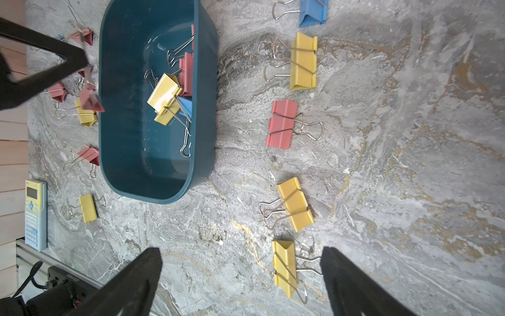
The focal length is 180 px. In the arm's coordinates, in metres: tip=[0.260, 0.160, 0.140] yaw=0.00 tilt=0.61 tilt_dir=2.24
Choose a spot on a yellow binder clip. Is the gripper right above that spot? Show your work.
Yellow binder clip: at (293, 200)
Spot straight below the gripper: (282, 205)
Offset right in the picture ~ 0.011 m
Offset up in the picture ~ 0.005 m
Picture right, in the arm's axes = (cos(yaw), sin(yaw)) = (cos(0.00), sin(0.00)) = (1.000, 0.000)
Picture up, in the arm's axes = (-sin(yaw), cos(yaw)) = (0.000, 1.000)
Move = offset right * picture right + offset up * picture up = 0.011 * (1.000, 0.000) + 0.005 * (0.000, 1.000) = (0.011, 0.005) m
Goal = tip + move = (0.260, 0.160) + (0.011, 0.005) = (0.271, 0.165) m
Distance to move = sqrt(0.011**2 + 0.005**2) = 0.012 m
Lined up (within 0.02 m)? 0.012 < 0.02, so yes
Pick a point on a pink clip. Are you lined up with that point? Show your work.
Pink clip: at (284, 108)
Spot straight below the gripper: (282, 205)
Offset right in the picture ~ 0.002 m
Offset up in the picture ~ 0.100 m
Picture right, in the arm's axes = (cos(yaw), sin(yaw)) = (cos(0.00), sin(0.00)) = (1.000, 0.000)
Picture up, in the arm's axes = (-sin(yaw), cos(yaw)) = (0.000, 1.000)
Move = offset right * picture right + offset up * picture up = 0.002 * (1.000, 0.000) + 0.100 * (0.000, 1.000) = (0.002, 0.100) m
Goal = tip + move = (0.260, 0.160) + (0.002, 0.100) = (0.262, 0.260) m
Distance to move = sqrt(0.002**2 + 0.100**2) = 0.100 m
Lined up (within 0.02 m)? 0.100 >= 0.02, so no
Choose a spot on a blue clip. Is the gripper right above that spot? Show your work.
Blue clip: at (313, 10)
Spot straight below the gripper: (282, 205)
Offset right in the picture ~ 0.030 m
Offset up in the picture ~ 0.194 m
Picture right, in the arm's axes = (cos(yaw), sin(yaw)) = (cos(0.00), sin(0.00)) = (1.000, 0.000)
Picture up, in the arm's axes = (-sin(yaw), cos(yaw)) = (0.000, 1.000)
Move = offset right * picture right + offset up * picture up = 0.030 * (1.000, 0.000) + 0.194 * (0.000, 1.000) = (0.030, 0.194) m
Goal = tip + move = (0.260, 0.160) + (0.030, 0.194) = (0.290, 0.354) m
Distance to move = sqrt(0.030**2 + 0.194**2) = 0.196 m
Lined up (within 0.02 m)? 0.196 >= 0.02, so no
